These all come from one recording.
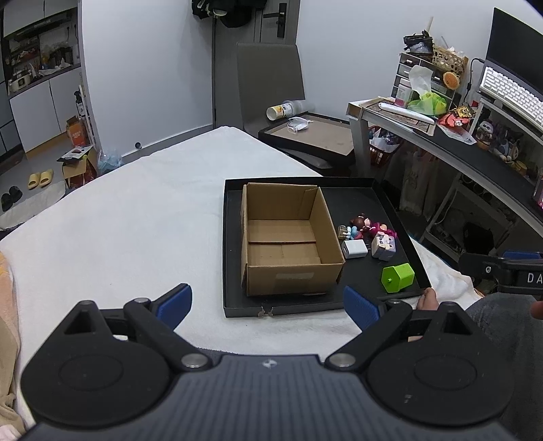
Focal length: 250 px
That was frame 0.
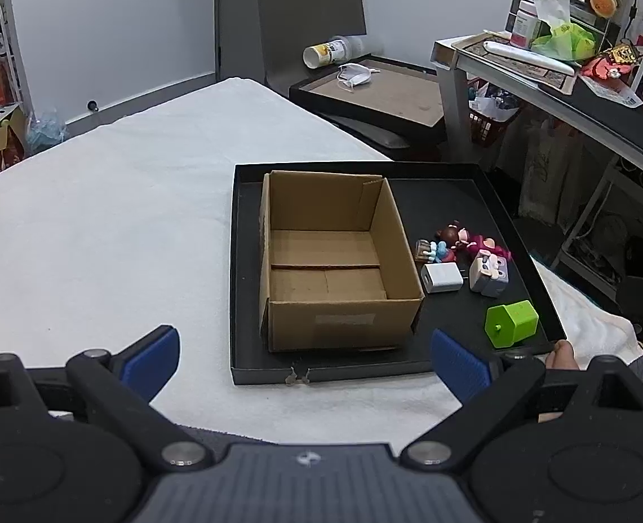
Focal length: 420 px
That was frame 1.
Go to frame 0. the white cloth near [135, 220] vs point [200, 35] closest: white cloth near [135, 220]
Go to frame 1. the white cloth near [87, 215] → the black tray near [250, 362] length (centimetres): 34.5
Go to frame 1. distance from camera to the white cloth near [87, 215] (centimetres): 55.1
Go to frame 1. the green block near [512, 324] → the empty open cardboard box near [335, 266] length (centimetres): 22.3
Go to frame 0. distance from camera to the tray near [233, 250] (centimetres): 48.1
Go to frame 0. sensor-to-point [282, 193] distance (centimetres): 49.0
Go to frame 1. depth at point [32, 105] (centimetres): 126.0
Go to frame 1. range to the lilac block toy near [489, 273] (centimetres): 49.4
